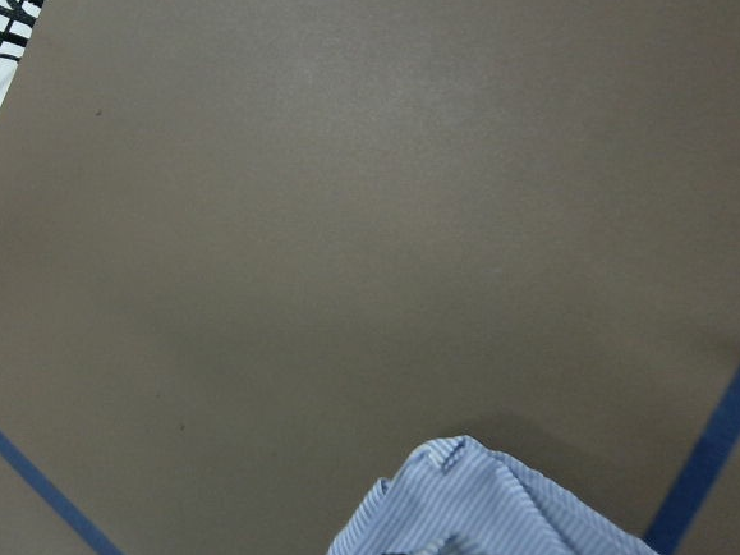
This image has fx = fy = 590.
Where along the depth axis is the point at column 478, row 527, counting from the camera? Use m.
0.21
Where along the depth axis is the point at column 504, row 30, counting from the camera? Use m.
0.24
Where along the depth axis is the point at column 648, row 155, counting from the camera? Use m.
0.21
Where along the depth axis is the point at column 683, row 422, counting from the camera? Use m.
0.20
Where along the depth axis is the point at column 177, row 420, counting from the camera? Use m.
0.28
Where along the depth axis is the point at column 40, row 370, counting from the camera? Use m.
0.32
